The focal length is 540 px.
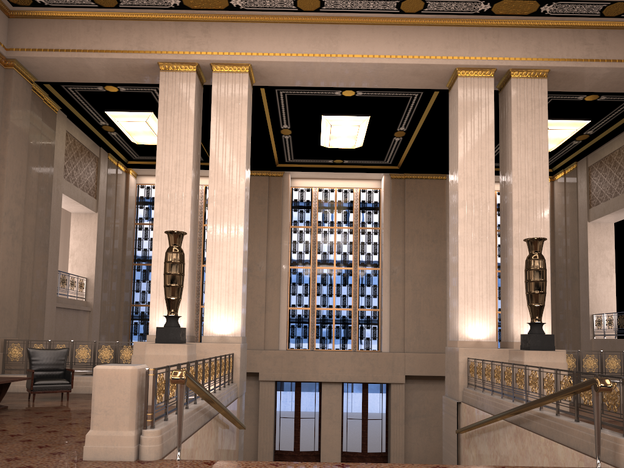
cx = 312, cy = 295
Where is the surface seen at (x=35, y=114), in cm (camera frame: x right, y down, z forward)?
(-592, -387, 1148)

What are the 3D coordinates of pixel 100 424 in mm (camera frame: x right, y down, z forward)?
(-1835, 1119, 4666)

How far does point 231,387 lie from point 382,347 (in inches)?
335

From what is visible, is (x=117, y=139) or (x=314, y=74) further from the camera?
(x=117, y=139)

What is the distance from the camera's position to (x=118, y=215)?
54.1 ft

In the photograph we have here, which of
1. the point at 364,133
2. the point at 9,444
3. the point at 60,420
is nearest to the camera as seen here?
the point at 9,444

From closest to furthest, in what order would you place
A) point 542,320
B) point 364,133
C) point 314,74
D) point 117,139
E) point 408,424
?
point 542,320 → point 314,74 → point 364,133 → point 117,139 → point 408,424

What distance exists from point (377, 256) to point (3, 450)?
13.8 metres

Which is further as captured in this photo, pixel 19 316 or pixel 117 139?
pixel 117 139

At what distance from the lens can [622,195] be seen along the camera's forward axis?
44.0 ft

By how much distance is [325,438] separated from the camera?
53.5 feet

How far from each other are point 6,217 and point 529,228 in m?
9.97

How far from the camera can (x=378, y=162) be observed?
54.1ft

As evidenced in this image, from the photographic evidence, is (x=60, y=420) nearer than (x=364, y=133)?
Yes

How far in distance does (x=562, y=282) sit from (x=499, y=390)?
8.23m

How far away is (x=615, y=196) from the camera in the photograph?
45.2ft

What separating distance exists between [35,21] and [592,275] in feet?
48.1

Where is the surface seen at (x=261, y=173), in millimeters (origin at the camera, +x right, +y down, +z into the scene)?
(-1619, -3872, 17086)

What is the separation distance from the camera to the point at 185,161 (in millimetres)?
10269

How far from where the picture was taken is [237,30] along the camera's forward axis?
1030 cm

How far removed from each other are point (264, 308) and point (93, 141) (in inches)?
267

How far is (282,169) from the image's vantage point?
17.0 metres

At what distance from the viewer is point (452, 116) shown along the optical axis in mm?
10772
